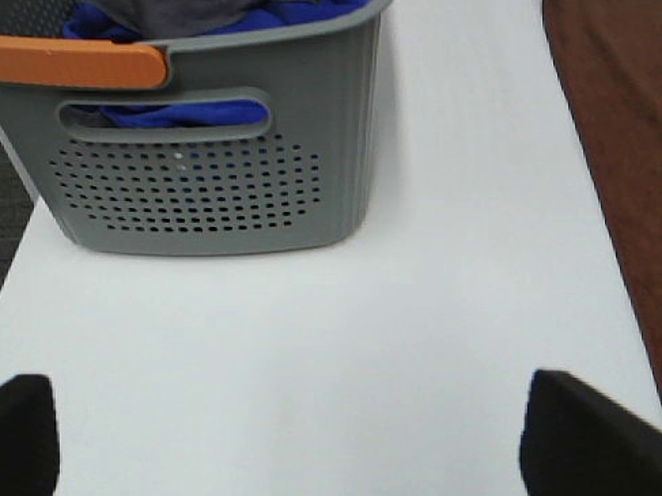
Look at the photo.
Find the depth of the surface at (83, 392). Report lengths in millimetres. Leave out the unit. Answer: 428
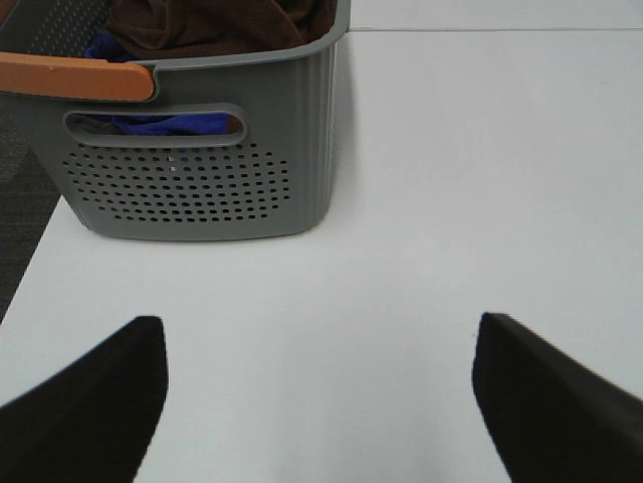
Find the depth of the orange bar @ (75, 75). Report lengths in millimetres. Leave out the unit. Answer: 300
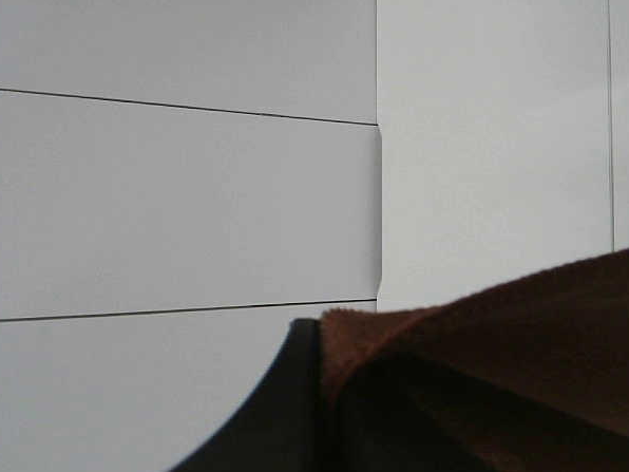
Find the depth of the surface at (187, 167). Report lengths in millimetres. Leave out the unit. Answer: 856
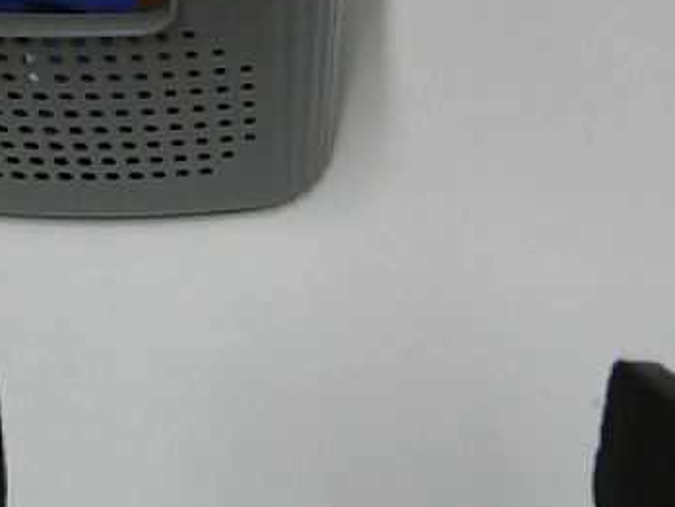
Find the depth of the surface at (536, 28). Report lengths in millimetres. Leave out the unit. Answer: 544
